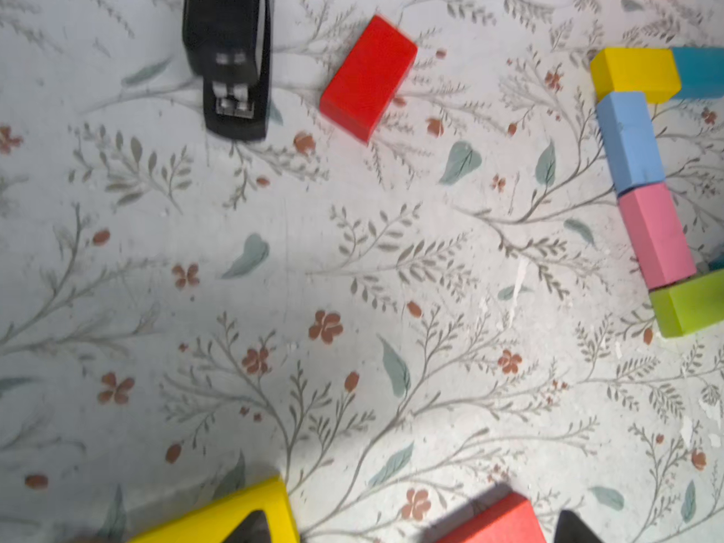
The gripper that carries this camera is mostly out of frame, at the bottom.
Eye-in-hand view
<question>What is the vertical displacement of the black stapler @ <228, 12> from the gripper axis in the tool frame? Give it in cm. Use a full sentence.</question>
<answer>In the gripper frame, the vertical correction needed to align with the black stapler @ <228, 12> is 12.4 centimetres up.</answer>
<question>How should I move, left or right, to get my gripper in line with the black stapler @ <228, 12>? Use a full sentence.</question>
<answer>With respect to the fingers, the black stapler @ <228, 12> is located on the left.</answer>
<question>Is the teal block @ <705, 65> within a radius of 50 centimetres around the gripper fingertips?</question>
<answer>Yes</answer>
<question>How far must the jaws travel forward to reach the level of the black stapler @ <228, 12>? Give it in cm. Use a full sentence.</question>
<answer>The approach depth from the fingertips to the black stapler @ <228, 12> is about 12.6 centimetres.</answer>
